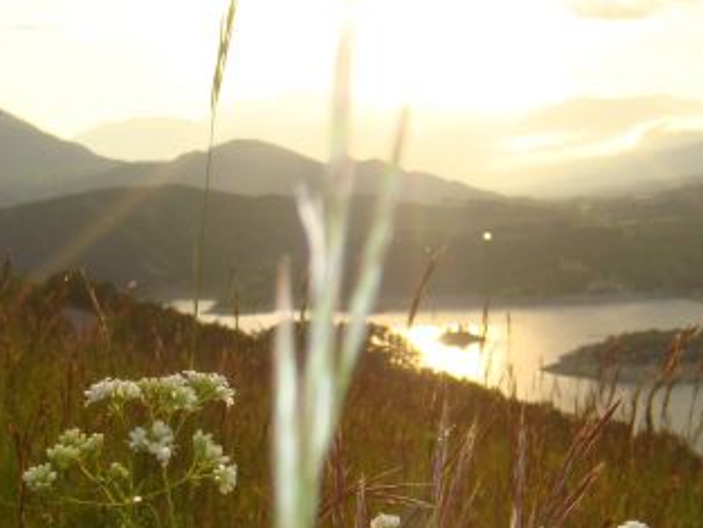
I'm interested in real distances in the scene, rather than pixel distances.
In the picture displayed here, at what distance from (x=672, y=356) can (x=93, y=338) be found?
160 inches

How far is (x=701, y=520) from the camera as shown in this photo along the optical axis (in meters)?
4.97

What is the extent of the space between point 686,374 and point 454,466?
4.73 m

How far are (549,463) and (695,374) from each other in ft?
3.52

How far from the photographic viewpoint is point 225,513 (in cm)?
401

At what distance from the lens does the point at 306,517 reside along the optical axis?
1616 mm

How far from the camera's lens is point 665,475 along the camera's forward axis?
20.9 ft

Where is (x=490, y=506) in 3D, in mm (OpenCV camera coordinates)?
(586, 1020, 4802)

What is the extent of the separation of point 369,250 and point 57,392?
3.56 metres

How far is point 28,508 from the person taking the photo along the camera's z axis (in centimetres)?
352

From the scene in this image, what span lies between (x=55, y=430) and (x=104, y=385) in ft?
7.46

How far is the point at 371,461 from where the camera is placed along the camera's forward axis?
17.2 feet

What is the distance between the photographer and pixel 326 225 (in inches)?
68.7

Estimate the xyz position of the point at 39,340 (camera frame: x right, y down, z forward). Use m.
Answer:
(-2.02, 0.50, 7.59)

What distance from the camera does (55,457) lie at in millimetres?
2254

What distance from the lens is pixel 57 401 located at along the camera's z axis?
193 inches

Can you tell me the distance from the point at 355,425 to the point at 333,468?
12.5ft

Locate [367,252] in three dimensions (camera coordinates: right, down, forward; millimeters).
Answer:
(29, -19, 2092)
